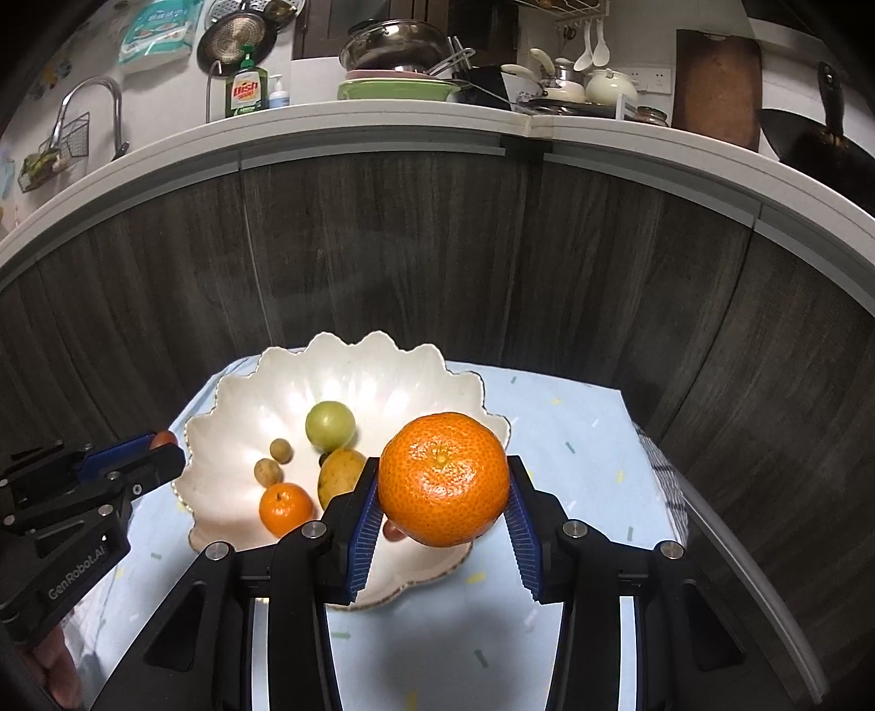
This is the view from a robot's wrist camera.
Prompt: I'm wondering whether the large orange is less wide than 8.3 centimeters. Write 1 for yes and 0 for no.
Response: 1

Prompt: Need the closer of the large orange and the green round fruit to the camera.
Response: large orange

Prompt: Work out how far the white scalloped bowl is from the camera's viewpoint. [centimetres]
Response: 34.6

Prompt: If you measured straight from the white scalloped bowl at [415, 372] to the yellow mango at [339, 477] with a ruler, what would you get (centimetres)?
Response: 13.9

